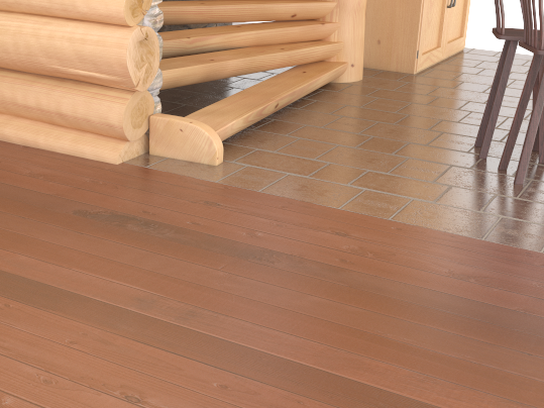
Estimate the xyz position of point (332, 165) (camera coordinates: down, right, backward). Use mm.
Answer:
(-259, 399, -6004)

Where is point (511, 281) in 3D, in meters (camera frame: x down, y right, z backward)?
(0.37, 1.13, -4.38)

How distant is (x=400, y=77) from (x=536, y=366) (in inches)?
221

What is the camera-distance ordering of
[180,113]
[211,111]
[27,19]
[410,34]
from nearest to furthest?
[27,19] < [211,111] < [180,113] < [410,34]

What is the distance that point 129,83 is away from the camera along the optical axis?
5607 millimetres

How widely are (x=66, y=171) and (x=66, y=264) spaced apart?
1460mm

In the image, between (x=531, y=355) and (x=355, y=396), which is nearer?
(x=355, y=396)

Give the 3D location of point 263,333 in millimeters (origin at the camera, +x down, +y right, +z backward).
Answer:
(534, -35, -3712)

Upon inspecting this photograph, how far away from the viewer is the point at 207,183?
5.50 m

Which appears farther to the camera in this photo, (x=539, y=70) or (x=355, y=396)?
(x=539, y=70)

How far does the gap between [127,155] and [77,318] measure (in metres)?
2.27

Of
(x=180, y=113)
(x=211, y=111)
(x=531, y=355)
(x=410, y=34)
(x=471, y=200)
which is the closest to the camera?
(x=531, y=355)

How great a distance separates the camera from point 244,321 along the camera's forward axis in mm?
3802

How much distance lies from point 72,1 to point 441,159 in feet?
8.88

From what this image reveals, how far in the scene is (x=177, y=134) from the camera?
19.3 feet

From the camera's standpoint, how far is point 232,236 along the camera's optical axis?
15.4 ft

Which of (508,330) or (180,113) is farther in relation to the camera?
(180,113)

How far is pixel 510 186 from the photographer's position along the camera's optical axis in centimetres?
577

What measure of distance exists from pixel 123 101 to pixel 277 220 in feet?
4.72

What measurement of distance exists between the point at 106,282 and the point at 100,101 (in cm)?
200

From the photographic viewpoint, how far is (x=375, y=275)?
4.35 meters

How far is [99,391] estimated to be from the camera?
321 centimetres

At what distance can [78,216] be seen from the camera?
4842 millimetres
